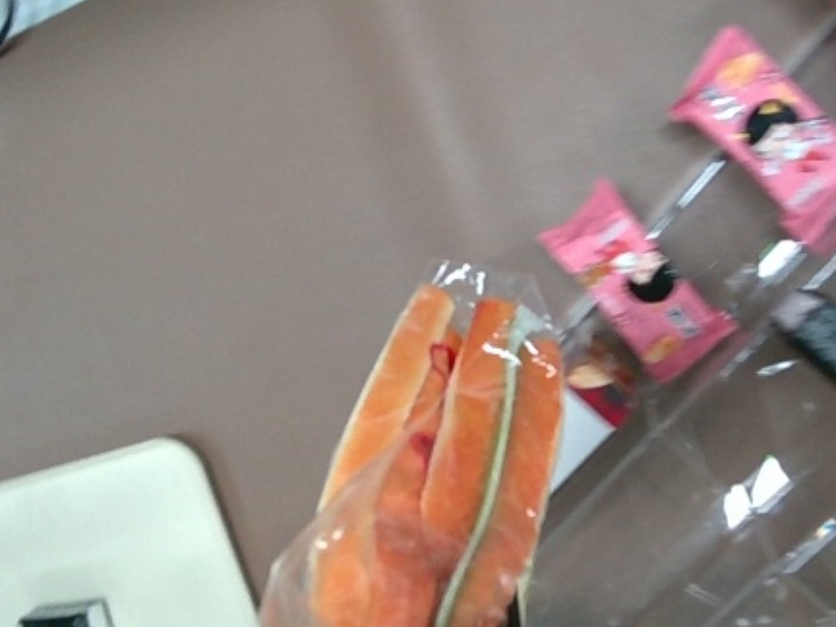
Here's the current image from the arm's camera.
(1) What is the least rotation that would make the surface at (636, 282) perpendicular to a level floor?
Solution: 88°
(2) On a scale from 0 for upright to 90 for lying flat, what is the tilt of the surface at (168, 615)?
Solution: 89°
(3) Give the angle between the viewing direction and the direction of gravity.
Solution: 17°
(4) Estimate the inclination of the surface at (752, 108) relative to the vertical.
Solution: 87°
